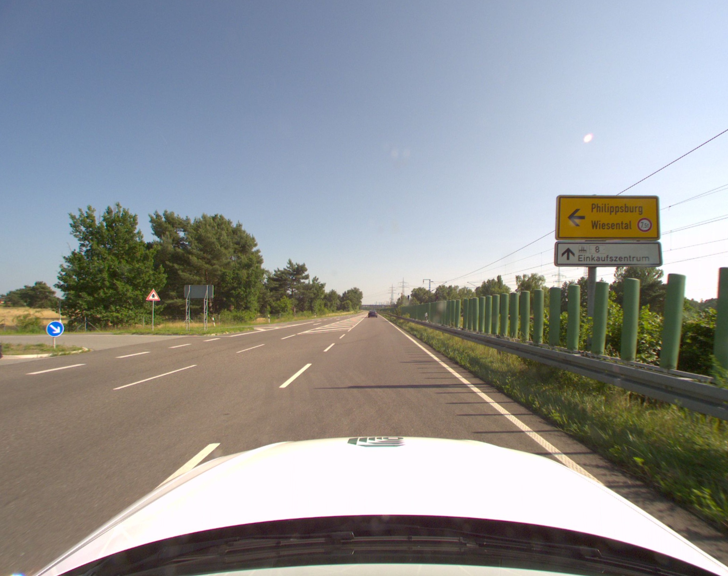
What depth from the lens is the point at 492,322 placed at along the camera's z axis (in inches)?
405

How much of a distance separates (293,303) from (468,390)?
6108cm

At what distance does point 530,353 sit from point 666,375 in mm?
3473

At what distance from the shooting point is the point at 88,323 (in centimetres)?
3018

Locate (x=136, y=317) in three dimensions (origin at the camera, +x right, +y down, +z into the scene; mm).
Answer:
(-20969, 2776, 31785)

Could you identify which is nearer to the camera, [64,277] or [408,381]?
[408,381]

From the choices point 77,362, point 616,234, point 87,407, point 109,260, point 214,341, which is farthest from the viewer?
point 109,260

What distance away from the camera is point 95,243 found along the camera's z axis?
29.7 m

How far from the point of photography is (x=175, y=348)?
15092 mm

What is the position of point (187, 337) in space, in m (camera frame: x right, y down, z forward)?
(-10.56, 2.98, 20.46)

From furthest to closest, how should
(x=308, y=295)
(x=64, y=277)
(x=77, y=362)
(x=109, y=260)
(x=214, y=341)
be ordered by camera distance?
1. (x=308, y=295)
2. (x=109, y=260)
3. (x=64, y=277)
4. (x=214, y=341)
5. (x=77, y=362)

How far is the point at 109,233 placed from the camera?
3017cm

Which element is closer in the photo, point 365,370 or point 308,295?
point 365,370

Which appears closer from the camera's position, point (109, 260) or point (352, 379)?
point (352, 379)

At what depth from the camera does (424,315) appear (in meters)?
24.2

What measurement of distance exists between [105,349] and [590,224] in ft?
59.3

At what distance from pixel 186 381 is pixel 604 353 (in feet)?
27.0

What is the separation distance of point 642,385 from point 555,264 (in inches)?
138

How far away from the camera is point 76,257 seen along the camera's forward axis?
28465mm

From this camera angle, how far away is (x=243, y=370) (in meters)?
8.96

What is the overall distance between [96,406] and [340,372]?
4714mm

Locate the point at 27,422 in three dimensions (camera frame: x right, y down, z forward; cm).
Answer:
(-481, 191, 488)

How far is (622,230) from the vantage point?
6846mm
